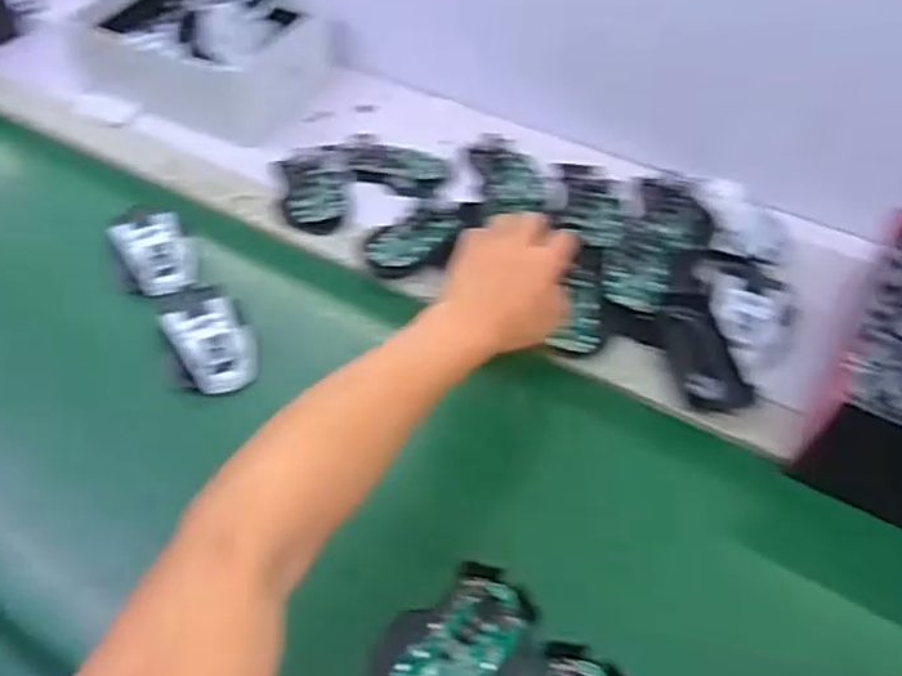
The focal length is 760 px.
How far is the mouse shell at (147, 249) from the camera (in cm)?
69.6
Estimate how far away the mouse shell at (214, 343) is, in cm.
62.4
